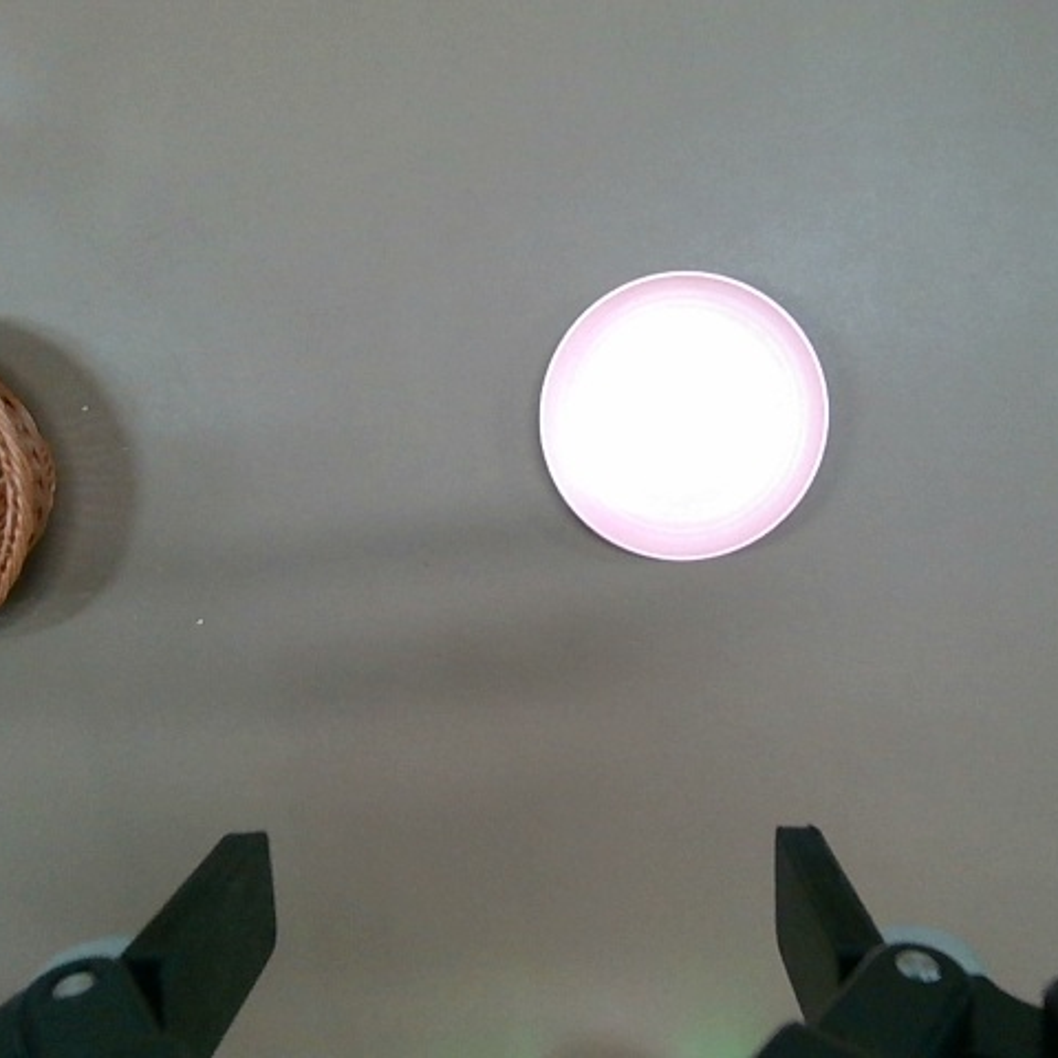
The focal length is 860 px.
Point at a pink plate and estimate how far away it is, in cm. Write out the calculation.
Position in the image: (686, 406)
Endpoints: (541, 415), (827, 415)
Apparent size = 827 - 541 = 286 px
Physical size: about 19.5 cm
Depth = focal length * physical size / apparent size = 860 * 19.5 / 286 = 58.6 cm
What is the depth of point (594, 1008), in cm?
68.7
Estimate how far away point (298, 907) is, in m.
0.700
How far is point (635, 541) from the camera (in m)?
0.603
